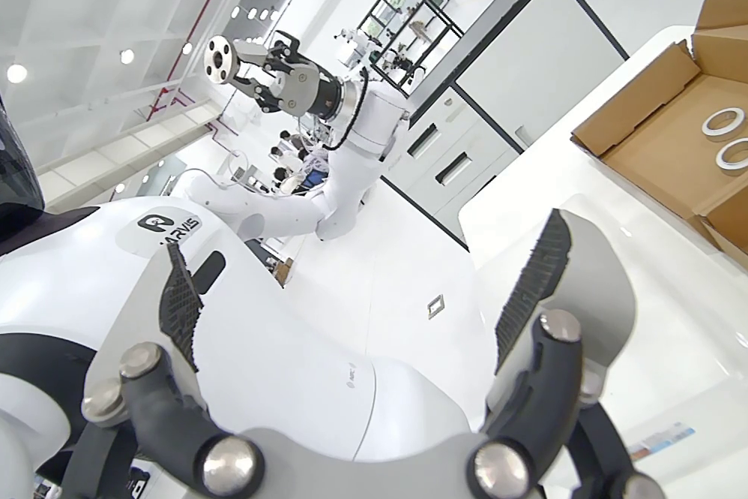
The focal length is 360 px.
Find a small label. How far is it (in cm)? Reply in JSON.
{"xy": [163, 226], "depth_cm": 39.0}
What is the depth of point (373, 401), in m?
0.464
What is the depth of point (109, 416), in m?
0.068
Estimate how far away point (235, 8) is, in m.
5.498
